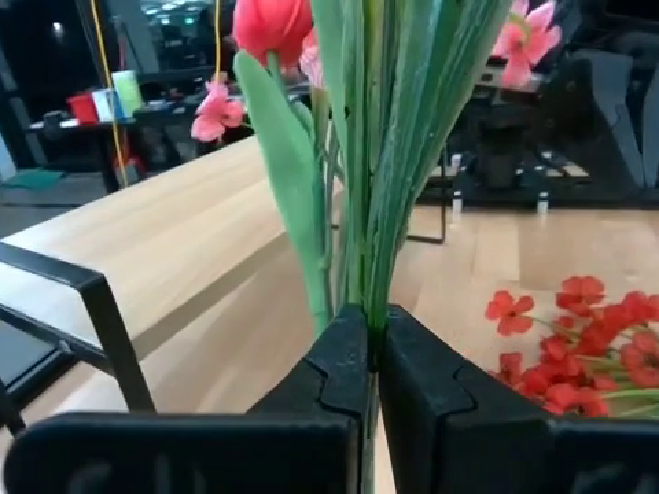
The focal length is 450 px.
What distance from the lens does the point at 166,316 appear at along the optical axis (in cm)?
19.6

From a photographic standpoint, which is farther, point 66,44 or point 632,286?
point 66,44

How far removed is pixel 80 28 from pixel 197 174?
3946 mm

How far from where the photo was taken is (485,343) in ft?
1.238

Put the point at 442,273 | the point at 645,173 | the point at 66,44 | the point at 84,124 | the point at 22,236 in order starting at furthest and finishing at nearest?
the point at 66,44 → the point at 84,124 → the point at 442,273 → the point at 22,236 → the point at 645,173

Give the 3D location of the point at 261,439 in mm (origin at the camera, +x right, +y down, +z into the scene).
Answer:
(-5, 15, 34)

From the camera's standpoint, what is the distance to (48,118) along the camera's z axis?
2.241m

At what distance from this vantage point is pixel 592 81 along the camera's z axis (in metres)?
0.240

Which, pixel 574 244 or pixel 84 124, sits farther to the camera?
pixel 84 124

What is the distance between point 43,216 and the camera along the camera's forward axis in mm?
3268

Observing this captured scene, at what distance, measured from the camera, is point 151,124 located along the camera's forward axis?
6.867ft

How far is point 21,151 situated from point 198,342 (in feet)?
15.189

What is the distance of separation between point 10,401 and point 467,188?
565 millimetres

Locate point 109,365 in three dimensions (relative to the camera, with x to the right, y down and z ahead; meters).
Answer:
(-0.089, 0.048, 0.175)

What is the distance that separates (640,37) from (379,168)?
9.75 inches

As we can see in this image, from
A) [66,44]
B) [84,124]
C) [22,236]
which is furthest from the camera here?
[66,44]

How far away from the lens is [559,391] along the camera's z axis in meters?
0.271

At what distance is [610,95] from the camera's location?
0.239m

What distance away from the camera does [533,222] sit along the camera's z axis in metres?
0.570

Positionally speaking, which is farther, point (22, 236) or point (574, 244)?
point (574, 244)

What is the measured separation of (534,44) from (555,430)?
0.633 ft

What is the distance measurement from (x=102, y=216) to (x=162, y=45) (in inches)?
145.14

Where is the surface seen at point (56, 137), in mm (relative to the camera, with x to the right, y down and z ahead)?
(-1453, -582, 2310)
